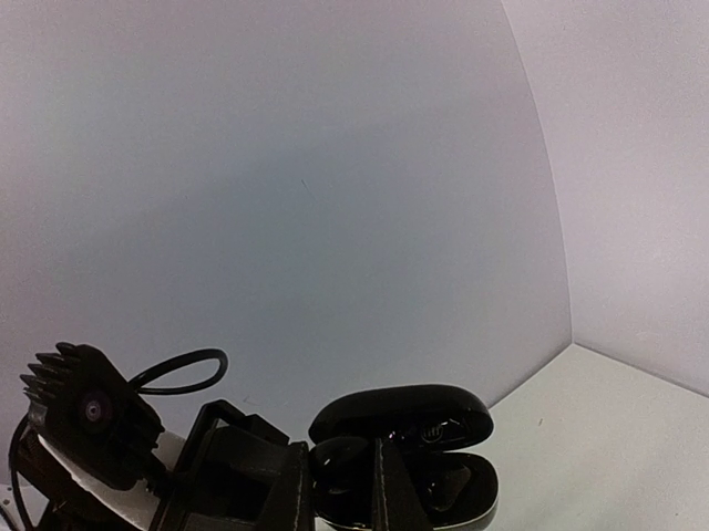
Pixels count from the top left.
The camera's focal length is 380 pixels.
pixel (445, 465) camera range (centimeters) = 9.8
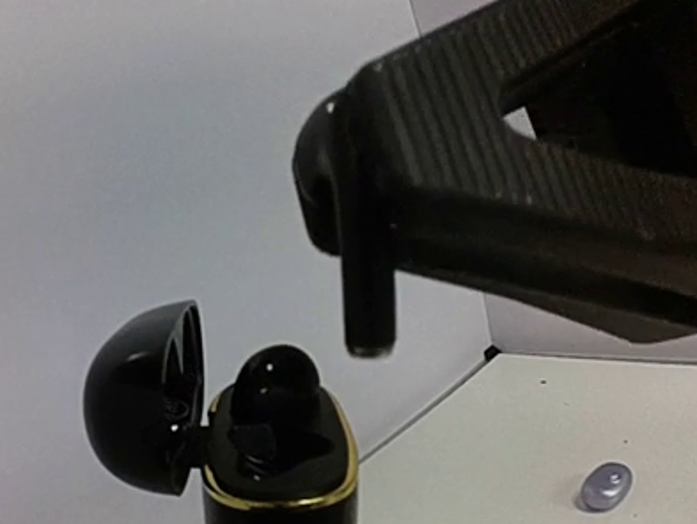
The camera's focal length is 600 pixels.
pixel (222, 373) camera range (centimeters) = 68.3
